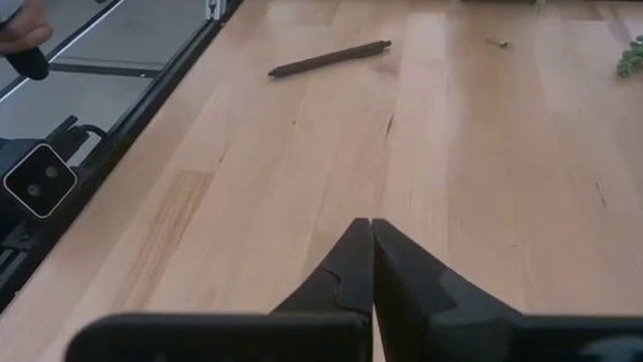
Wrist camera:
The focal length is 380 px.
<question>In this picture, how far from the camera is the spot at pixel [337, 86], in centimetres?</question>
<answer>39cm</answer>
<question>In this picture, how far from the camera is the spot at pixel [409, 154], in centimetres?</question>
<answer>32cm</answer>
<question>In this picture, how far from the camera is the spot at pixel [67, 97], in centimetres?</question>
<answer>177cm</answer>
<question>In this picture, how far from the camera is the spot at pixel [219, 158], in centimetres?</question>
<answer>33cm</answer>
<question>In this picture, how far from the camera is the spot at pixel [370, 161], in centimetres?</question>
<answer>32cm</answer>
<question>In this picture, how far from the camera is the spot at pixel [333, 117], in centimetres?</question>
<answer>36cm</answer>
